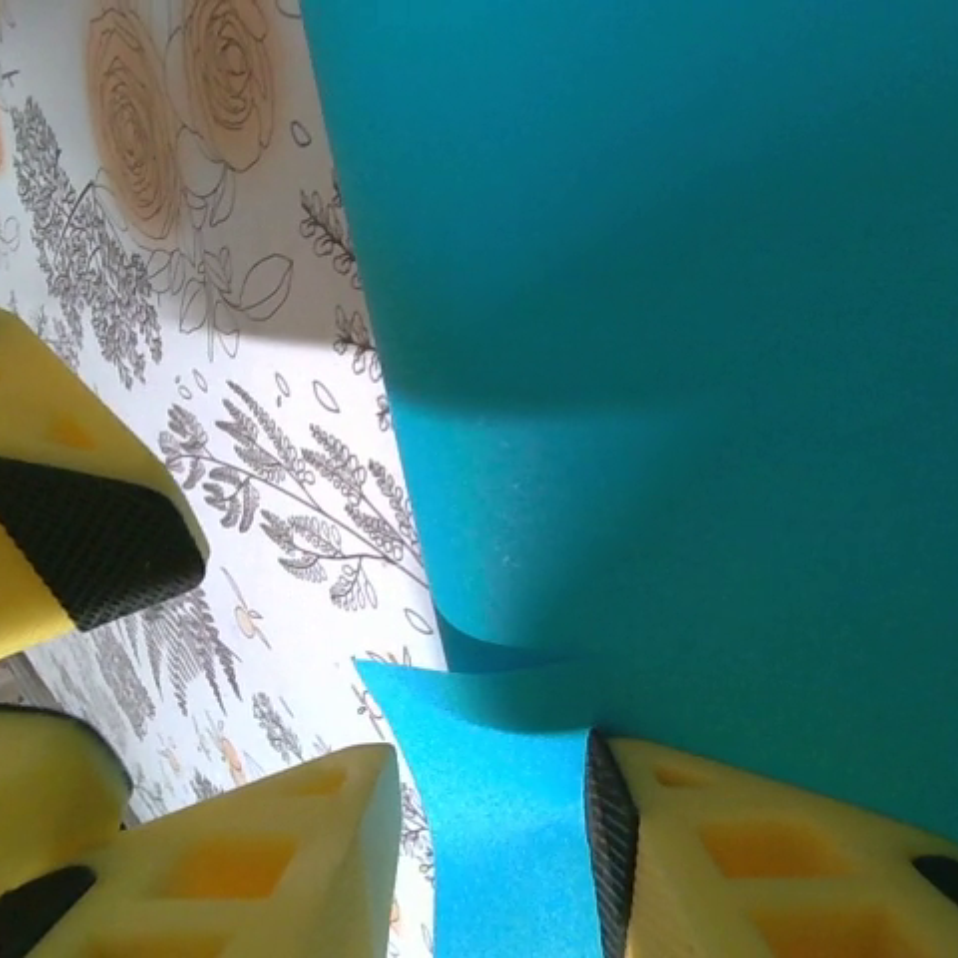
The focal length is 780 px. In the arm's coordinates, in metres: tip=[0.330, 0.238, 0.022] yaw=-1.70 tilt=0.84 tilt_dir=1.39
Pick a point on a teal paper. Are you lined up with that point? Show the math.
Teal paper: at (745, 288)
Where the gripper would land if it went straight down: (546, 744)
Gap right in the image: about 0.021 m
Gap up in the image: about 0.058 m
Image right, in the arm's axes = (cos(yaw), sin(yaw)) = (cos(-1.70), sin(-1.70)) = (-0.129, -0.992)
Image up, in the arm's axes = (-sin(yaw), cos(yaw)) = (0.992, -0.129)
Move = gap right * image right + gap up * image up = 0.021 * (-0.129, -0.992) + 0.058 * (0.992, -0.129) = (0.055, -0.028) m
New position = tip + move = (0.330, 0.238) + (0.055, -0.028) = (0.385, 0.210) m
Length of the move = sqrt(0.055^2 + (-0.028)^2) = 0.062 m
Lined up (within 0.02 m)? 0.062 >= 0.02, so no
